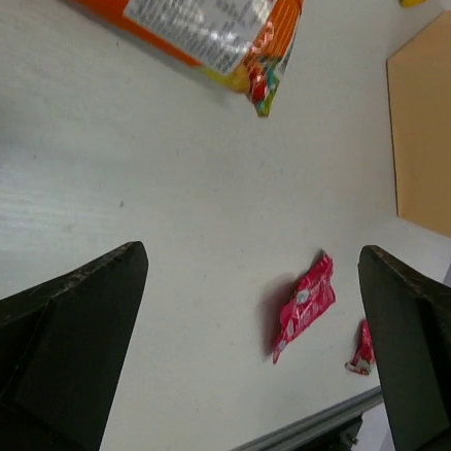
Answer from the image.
Is my end effector aligned on the orange foil snack packet inside 2.2 centimetres?

no

Along the gripper's pointing direction, how far is the fingertip plane from the orange foil snack packet? Round it. Write numbers in words.

eleven centimetres

